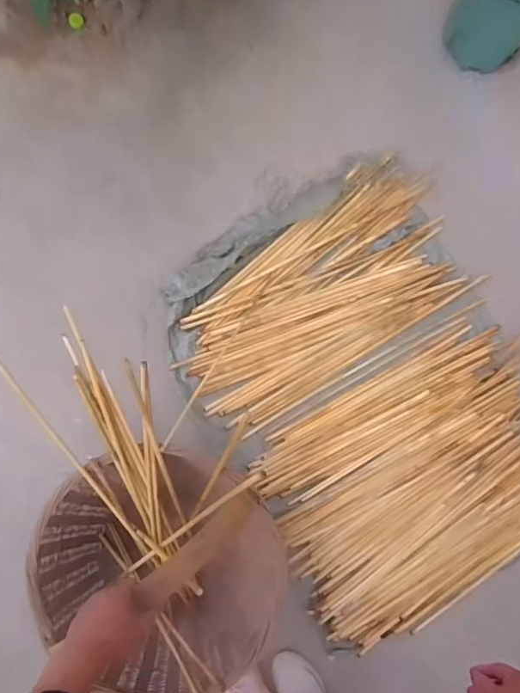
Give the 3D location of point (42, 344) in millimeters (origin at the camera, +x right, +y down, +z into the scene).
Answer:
(-469, 3, 1056)

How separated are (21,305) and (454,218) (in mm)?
1098

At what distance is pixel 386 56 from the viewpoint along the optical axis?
4.494 ft

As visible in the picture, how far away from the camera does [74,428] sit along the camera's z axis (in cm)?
103.3

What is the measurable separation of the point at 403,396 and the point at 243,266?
45.5cm

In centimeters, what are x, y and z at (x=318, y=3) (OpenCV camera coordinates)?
(13.9, -81.7, 134.8)

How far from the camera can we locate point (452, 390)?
44.15 inches

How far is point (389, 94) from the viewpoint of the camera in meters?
1.382

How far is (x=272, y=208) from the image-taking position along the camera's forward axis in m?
1.167

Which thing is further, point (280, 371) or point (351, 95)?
point (351, 95)

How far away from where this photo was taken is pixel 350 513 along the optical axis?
1.032m

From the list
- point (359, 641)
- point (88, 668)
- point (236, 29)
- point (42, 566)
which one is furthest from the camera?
point (236, 29)

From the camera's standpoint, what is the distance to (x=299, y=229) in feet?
3.839

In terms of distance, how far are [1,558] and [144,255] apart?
27.46 inches

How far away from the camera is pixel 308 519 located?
1027mm

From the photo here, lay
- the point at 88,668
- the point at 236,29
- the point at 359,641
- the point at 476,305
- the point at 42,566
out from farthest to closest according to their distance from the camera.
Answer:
the point at 236,29 → the point at 476,305 → the point at 359,641 → the point at 42,566 → the point at 88,668

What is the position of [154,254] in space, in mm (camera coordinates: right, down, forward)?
(-226, -184, 1078)

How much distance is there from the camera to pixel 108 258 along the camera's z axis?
3.519ft

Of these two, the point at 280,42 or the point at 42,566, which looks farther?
the point at 280,42

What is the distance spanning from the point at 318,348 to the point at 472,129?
689 mm

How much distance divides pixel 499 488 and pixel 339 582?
417 mm

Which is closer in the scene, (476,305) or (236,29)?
(476,305)

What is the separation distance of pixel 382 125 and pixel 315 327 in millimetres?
611
